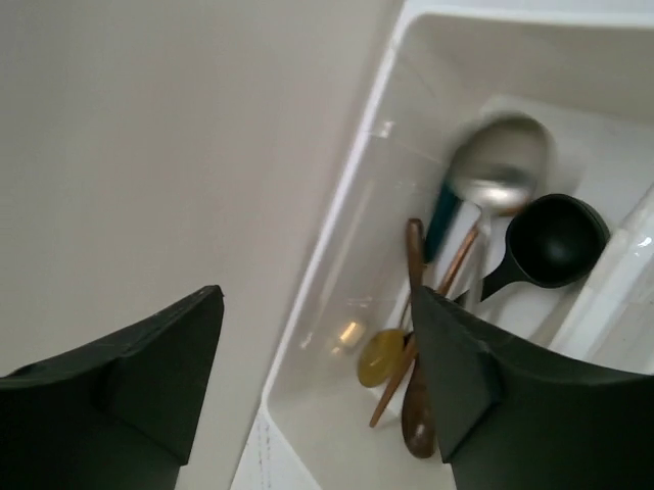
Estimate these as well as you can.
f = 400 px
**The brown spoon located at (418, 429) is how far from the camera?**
267 millimetres

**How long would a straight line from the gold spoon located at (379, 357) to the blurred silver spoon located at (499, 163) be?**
151 millimetres

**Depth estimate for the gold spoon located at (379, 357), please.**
285 millimetres

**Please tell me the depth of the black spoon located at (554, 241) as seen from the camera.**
211 millimetres

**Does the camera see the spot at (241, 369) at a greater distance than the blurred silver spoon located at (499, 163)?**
yes

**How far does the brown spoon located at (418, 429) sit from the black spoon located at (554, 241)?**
150 millimetres

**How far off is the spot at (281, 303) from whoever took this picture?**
397 millimetres

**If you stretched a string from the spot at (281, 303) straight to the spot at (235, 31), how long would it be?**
240 millimetres

